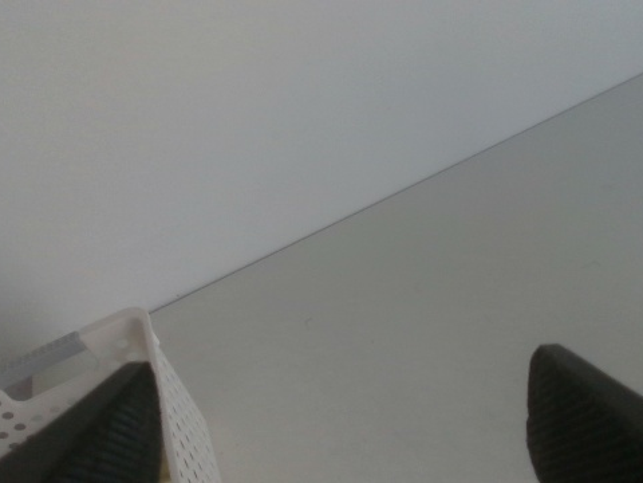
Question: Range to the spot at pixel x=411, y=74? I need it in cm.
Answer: 62.4

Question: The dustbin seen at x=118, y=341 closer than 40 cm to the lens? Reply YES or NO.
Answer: NO

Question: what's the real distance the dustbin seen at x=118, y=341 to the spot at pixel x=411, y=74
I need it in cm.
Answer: 38.3

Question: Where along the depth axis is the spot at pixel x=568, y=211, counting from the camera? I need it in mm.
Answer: 617

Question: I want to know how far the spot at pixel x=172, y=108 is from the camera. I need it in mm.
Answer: 560

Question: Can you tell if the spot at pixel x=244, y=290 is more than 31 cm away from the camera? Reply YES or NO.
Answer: YES

